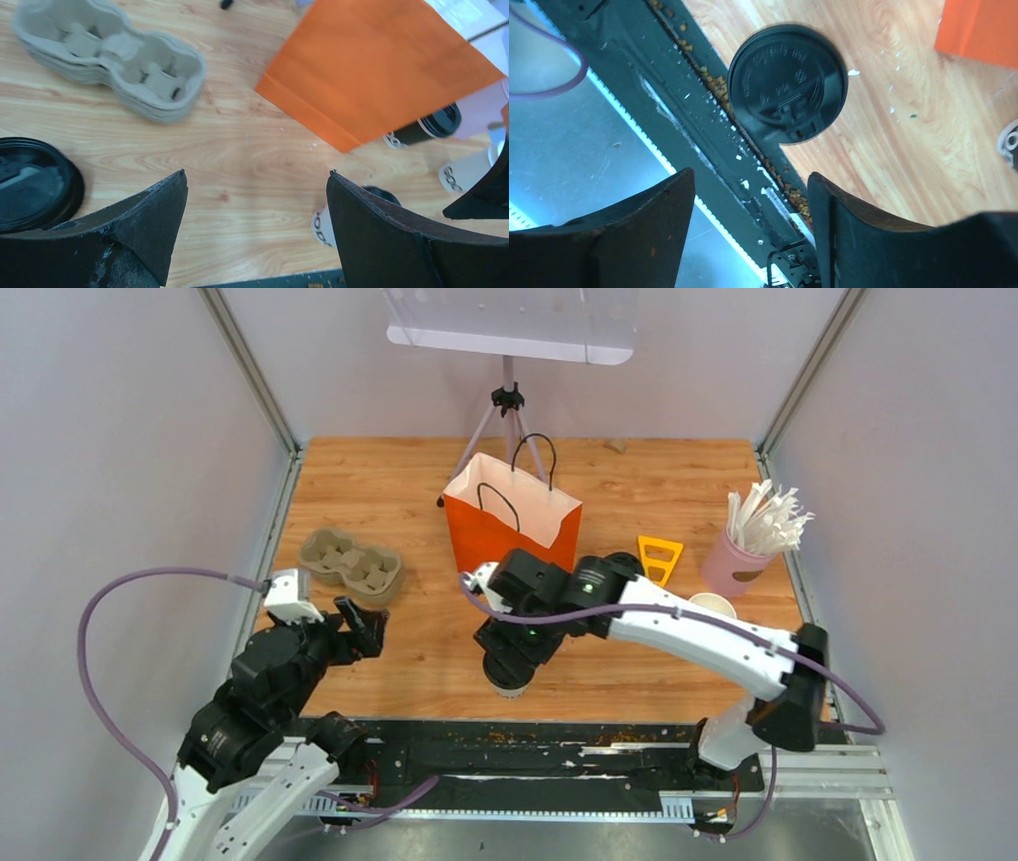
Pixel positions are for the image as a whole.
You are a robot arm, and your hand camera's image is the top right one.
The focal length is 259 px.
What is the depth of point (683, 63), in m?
0.312
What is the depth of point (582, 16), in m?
0.303
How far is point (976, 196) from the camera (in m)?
0.320
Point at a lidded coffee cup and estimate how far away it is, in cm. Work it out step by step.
Pixel: (786, 83)
Edges: (728, 83), (848, 83)
Size in the image = 848 − 728 = 120 px
Physical size ≈ 8.5 cm
Depth = focal length × physical size / size in the image = 259 × 8.5 / 120 = 18.3 cm
